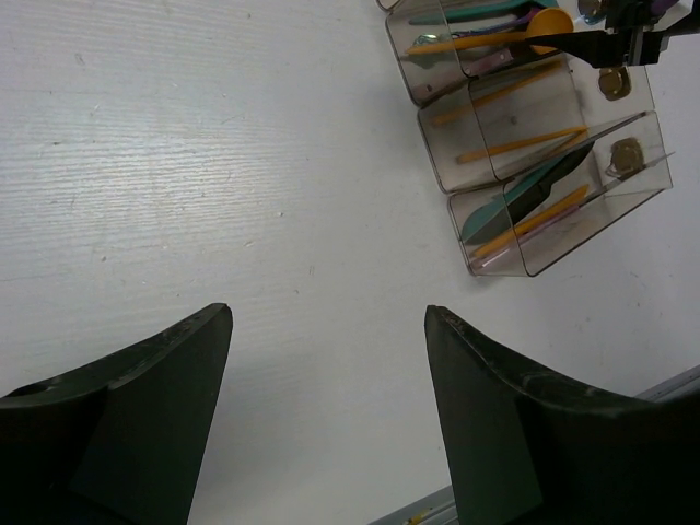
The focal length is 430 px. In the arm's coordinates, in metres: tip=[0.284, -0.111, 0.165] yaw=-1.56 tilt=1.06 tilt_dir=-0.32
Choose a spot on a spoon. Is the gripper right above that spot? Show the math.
Spoon: pixel (552, 21)
Spot straight below the gripper: (221, 308)
Gap right in the image ≈ 0.281 m
Gap up in the image ≈ 0.260 m
Image right, in the arm's axes = (cos(yaw), sin(yaw)) = (cos(-1.56), sin(-1.56)) = (0.011, -1.000)
Image up, in the arm's axes = (-sin(yaw), cos(yaw)) = (1.000, 0.011)
Move = gap right × image right + gap up × image up = 0.281 × (0.011, -1.000) + 0.260 × (1.000, 0.011) = (0.263, -0.278) m
Target = tip + move = (0.284, -0.111) + (0.263, -0.278) = (0.547, -0.389) m
Length of the move = √(0.263² + (-0.278)²) = 0.383 m
Lined up (within 0.02 m)? 0.383 ≥ 0.02, so no
